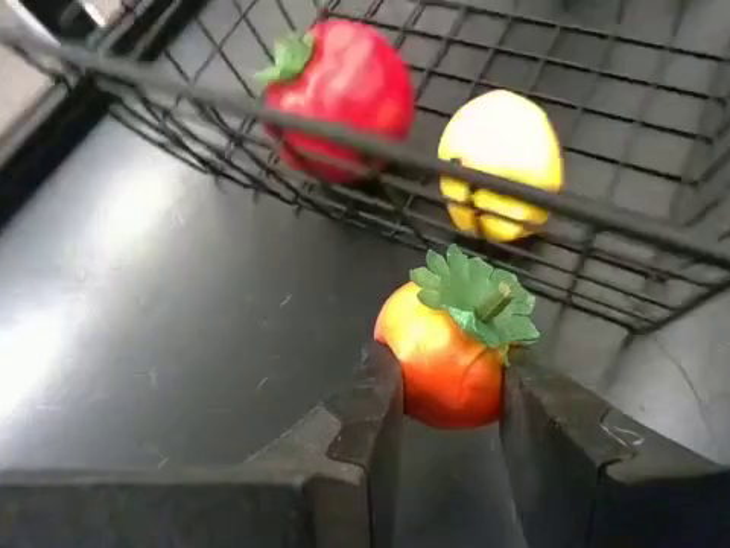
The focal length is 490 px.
**Question:** Tell me the distance from the viewpoint to the point at 96,460. Give it in cm.
**Answer:** roughly 22.7 centimetres

**Question:** Tell me the distance from the viewpoint to the point at 493,154. Give it in cm.
**Answer:** roughly 18.1 centimetres

**Question:** Tell me the distance from the viewpoint to the point at 295,238. Give it in cm.
**Answer:** roughly 24.8 centimetres

**Question:** Tell me the distance from the viewpoint to the point at 695,477. Give it in cm.
**Answer:** roughly 4.0 centimetres

**Question:** Tell me the distance from the viewpoint to the point at 522,460. Give it in cm.
**Answer:** roughly 8.3 centimetres

